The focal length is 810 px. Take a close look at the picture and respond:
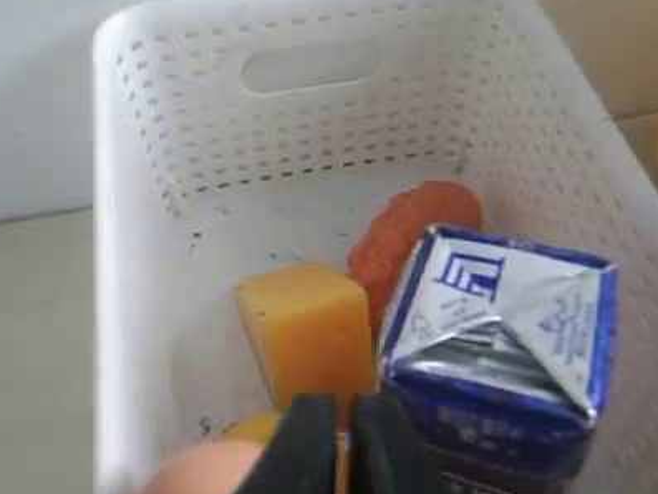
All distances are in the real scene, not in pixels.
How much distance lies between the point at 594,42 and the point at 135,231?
7.87 inches

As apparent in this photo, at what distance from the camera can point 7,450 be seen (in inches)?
10.81

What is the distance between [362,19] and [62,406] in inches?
6.72

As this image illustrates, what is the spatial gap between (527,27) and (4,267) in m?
0.22

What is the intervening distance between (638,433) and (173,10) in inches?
7.76

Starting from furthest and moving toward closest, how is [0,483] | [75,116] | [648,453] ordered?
[75,116]
[0,483]
[648,453]

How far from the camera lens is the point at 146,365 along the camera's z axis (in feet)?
0.75

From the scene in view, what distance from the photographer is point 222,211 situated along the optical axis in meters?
0.33

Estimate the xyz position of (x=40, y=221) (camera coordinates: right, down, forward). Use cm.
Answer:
(-11.8, -1.1, 33.6)

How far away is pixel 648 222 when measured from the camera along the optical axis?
213mm

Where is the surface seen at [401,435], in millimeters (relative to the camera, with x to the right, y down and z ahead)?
(9, 23, 102)

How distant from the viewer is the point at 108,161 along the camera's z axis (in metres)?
0.23

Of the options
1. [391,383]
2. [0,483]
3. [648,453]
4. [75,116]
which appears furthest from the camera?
[75,116]

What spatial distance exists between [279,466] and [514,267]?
0.338 feet

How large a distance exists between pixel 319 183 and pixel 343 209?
18 millimetres

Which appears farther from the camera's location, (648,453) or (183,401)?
(183,401)

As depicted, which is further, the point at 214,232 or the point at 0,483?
the point at 214,232

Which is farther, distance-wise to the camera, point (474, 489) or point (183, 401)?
point (183, 401)

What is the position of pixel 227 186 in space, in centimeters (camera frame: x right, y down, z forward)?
(-4.1, -2.5, 33.2)

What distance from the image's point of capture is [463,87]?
1.038ft

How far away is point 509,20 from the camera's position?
282 millimetres

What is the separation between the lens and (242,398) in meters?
0.28

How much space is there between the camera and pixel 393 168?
34.2 centimetres
